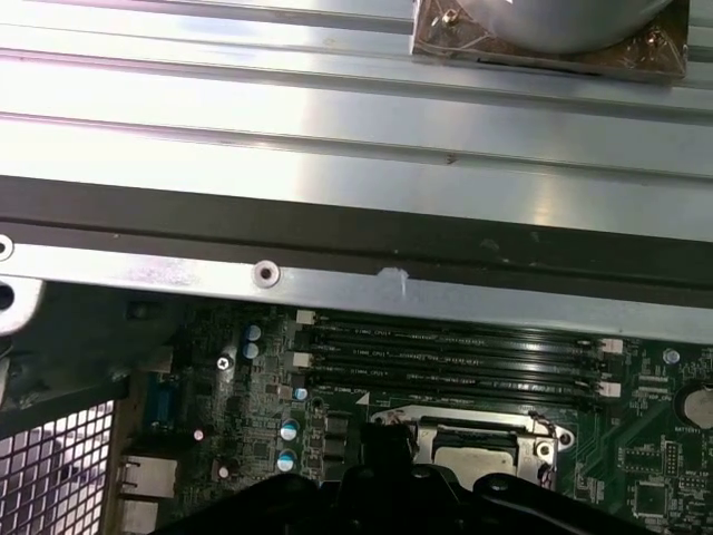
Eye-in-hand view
From the camera's viewpoint, the closer of pixel (422, 234) and pixel (646, 504) is pixel (422, 234).
Measured from the camera, pixel (628, 406) is 22 cm away.
In this photo, of pixel (484, 297) and pixel (646, 133), the one closer to the camera is pixel (484, 297).
From where the picture was taken, pixel (516, 194) is about 26 cm away.
In camera coordinates, pixel (409, 48) has a depth of 26 cm.
